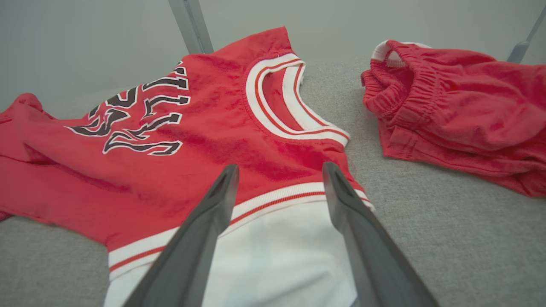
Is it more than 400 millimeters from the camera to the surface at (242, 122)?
No.
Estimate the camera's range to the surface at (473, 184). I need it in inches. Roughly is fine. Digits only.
6
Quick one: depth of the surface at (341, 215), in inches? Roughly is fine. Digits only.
3
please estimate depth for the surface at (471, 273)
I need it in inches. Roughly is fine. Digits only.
4
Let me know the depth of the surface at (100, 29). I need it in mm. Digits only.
565
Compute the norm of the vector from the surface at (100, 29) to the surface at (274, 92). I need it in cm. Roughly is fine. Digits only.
65
